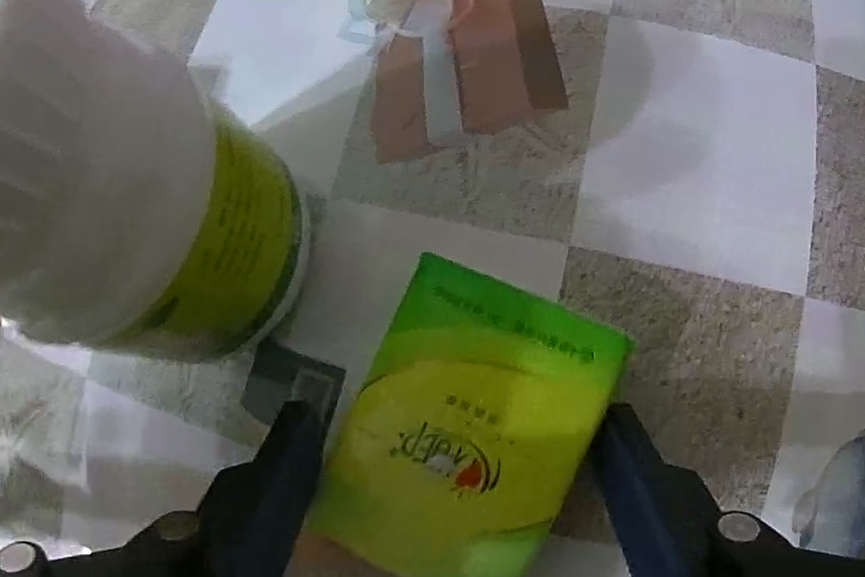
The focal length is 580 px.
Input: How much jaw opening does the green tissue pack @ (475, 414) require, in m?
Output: 0.044
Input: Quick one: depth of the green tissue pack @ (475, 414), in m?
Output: 0.107
